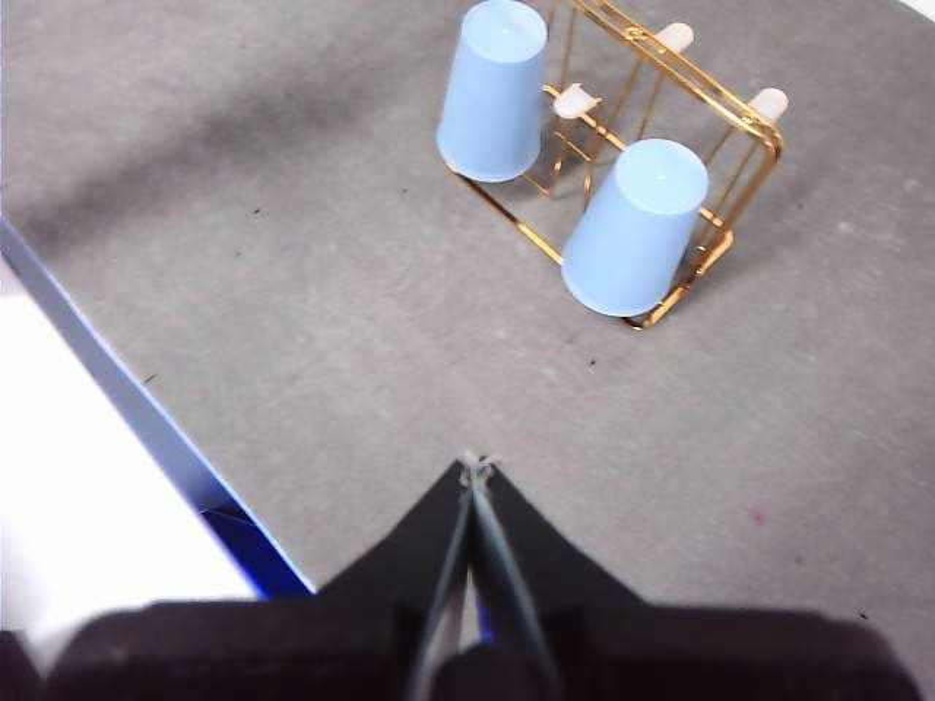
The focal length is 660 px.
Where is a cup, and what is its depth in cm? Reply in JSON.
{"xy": [491, 113], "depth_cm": 44.8}
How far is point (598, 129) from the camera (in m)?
0.584
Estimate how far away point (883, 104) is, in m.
0.615
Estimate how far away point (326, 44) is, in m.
0.613
